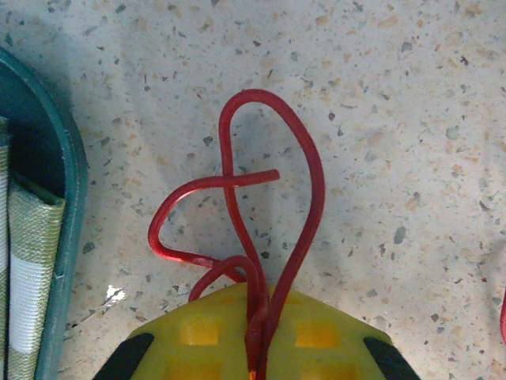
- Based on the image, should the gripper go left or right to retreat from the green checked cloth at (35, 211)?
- right
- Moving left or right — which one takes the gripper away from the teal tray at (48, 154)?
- right
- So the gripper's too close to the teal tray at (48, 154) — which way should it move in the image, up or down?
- down
